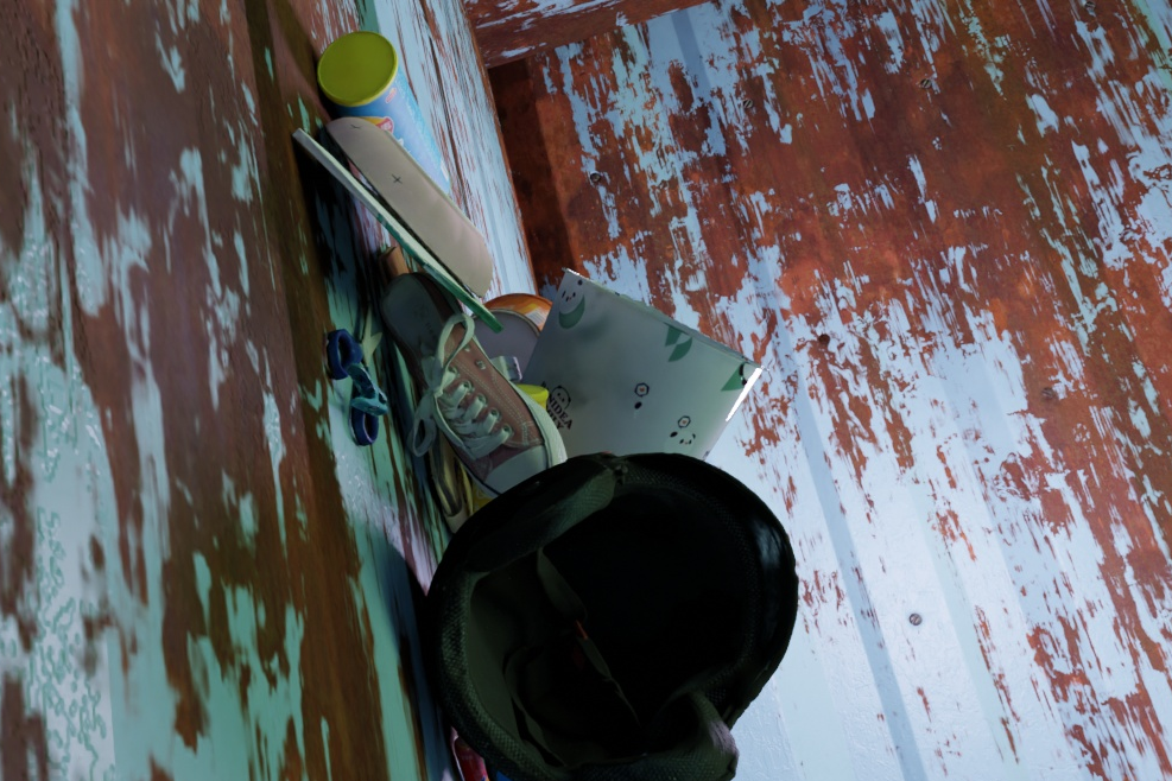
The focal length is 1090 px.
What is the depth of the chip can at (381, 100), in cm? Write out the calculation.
Edges: (377, 32), (446, 193)
Actual size across the view ≈ 16.3 cm
Size in pixels = √((446 − 377)² + (193 − 32)²) = 175 px
Depth = focal length × actual size ÷ size in pixels = 1090 × 16.3 ÷ 175 = 101.5 cm
